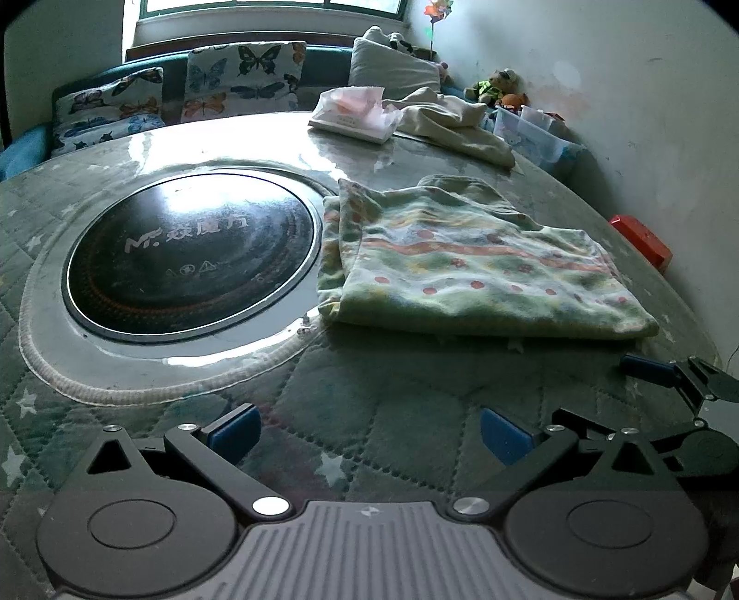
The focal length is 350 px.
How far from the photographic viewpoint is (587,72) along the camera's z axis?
110.5 cm

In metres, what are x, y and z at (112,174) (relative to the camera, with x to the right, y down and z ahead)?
(-0.325, -0.189, 0.307)

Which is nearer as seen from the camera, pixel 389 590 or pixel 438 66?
pixel 389 590

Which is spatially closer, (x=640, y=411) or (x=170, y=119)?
(x=640, y=411)

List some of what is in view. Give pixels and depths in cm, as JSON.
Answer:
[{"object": "tissue pack", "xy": [356, 116], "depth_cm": 42.9}, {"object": "folded green patterned garment", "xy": [467, 268], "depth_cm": 24.6}, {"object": "round black induction hob", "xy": [194, 254], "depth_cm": 23.9}, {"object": "crumpled cream cloth", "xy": [457, 125], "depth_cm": 51.7}, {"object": "quilted round table", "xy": [393, 393], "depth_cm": 19.0}]

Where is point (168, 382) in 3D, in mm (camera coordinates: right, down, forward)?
(-114, 32, 167)

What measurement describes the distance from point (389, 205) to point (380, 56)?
1.88 meters

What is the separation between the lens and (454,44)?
1746mm

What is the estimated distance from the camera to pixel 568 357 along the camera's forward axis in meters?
0.23

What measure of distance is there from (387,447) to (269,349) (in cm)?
8.8

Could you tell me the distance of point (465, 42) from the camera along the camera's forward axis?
5.469ft

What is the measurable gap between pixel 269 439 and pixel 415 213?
214 mm

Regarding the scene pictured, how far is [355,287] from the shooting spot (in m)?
0.20

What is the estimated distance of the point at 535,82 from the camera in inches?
55.23

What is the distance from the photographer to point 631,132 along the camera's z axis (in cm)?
105.1

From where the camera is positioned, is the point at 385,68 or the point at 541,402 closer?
the point at 541,402

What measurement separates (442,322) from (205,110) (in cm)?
171.4

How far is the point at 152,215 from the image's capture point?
0.866ft
